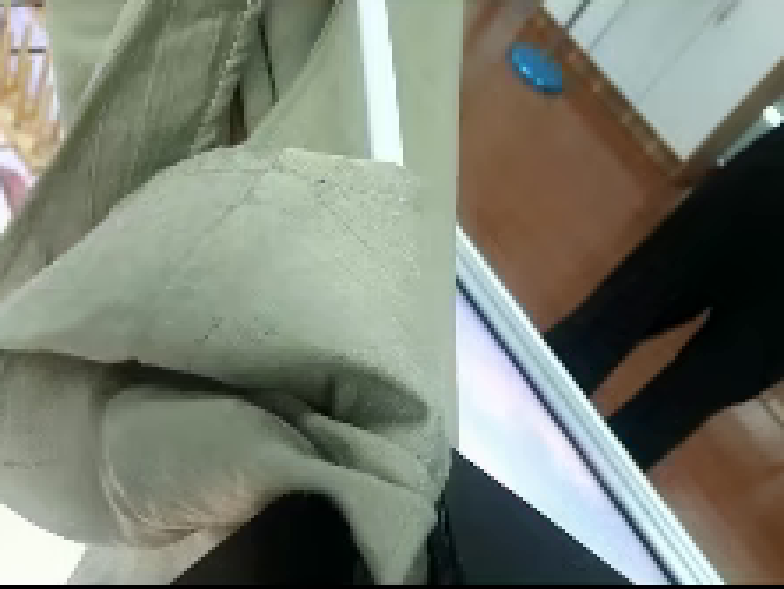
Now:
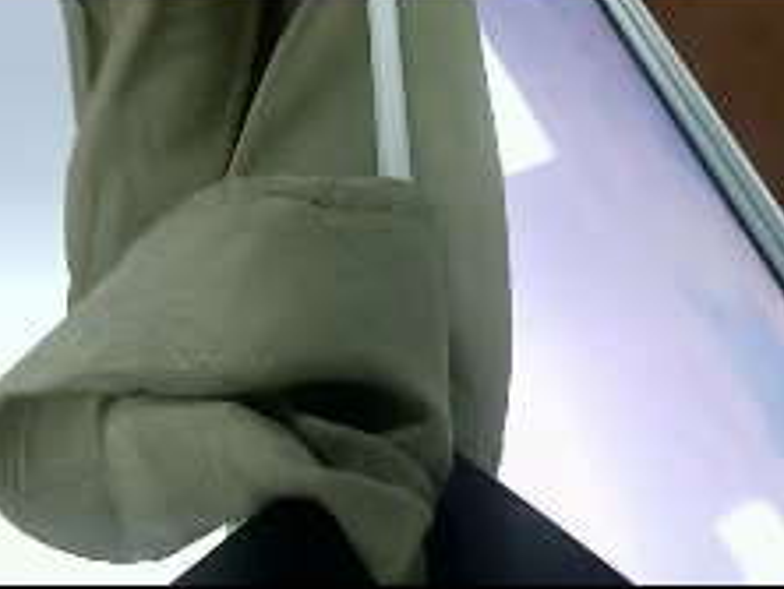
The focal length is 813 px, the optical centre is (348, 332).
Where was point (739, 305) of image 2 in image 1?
[498, 415]
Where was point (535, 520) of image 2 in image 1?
on the gripper
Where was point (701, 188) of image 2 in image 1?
[456, 310]
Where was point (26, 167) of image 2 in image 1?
out of view
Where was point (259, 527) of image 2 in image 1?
on the gripper
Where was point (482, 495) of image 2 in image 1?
on the gripper
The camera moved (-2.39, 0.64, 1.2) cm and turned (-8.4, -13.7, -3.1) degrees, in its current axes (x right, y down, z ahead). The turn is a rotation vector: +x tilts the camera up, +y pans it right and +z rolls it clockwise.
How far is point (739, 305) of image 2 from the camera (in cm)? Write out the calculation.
Same point in image 1: (498, 415)
Lens distortion: small
With the camera's turn undone = (498, 415) rotated by (8.4, 13.7, 3.1) degrees = (710, 311)
Parallax in x = 710 - 739 = -29 px
Pixels from centre = 710 - 348 = 362 px
Depth = (focal length × move right - pixels from centre × move ahead) / parallax = (813 × (-2.39) - 362 × 1.2) / (-29) = (-1943.07 - 434.4) / (-29) = -2377.47 / (-29) = 82.0 cm
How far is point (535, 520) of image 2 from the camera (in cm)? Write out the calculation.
Same point in image 1: it moves with the camera, so can't triangulate
Estimated depth ≈ 12.1 cm
